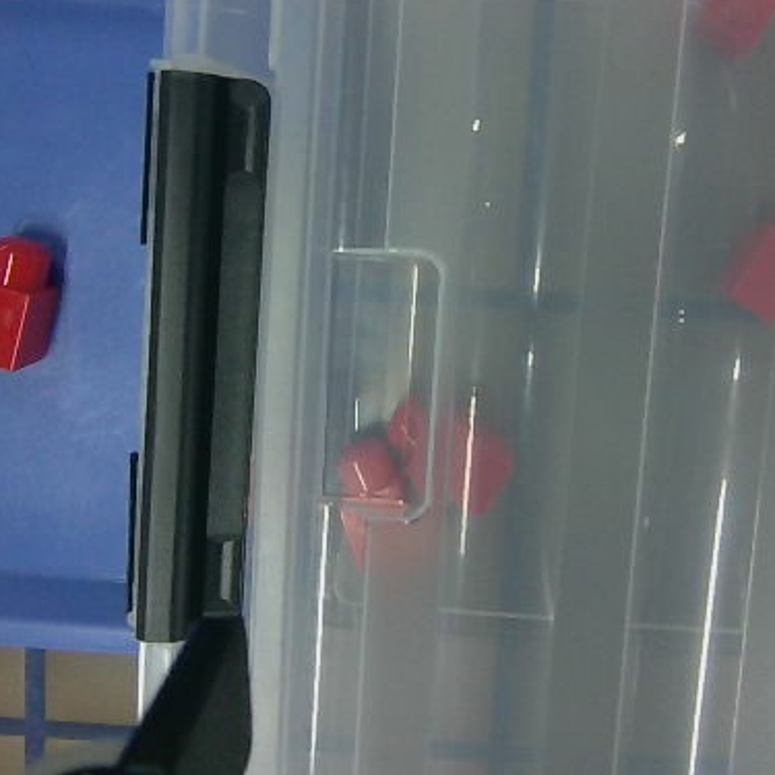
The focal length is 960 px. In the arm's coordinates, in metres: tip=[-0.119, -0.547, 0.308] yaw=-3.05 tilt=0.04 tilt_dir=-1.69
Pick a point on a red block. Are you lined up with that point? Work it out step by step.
Red block: pixel (7, 306)
Where the gripper would land: (486, 359)
Error right in the picture ≈ -0.218 m
Error up in the picture ≈ 0.035 m
Picture right, in the arm's axes = (cos(yaw), sin(yaw)) = (cos(-3.05), sin(-3.05)) = (-0.996, -0.091)
Picture up, in the arm's axes = (-sin(yaw), cos(yaw)) = (0.091, -0.996)
Move = error right * picture right + error up * picture up = -0.218 * (-0.996, -0.091) + 0.035 * (0.091, -0.996) = (0.220, -0.015) m
Target = tip + move = (-0.119, -0.547) + (0.220, -0.015) = (0.101, -0.562) m
Distance to move = sqrt(0.220^2 + (-0.015)^2) = 0.221 m
Lined up (within 0.02 m)? 0.221 >= 0.02, so no
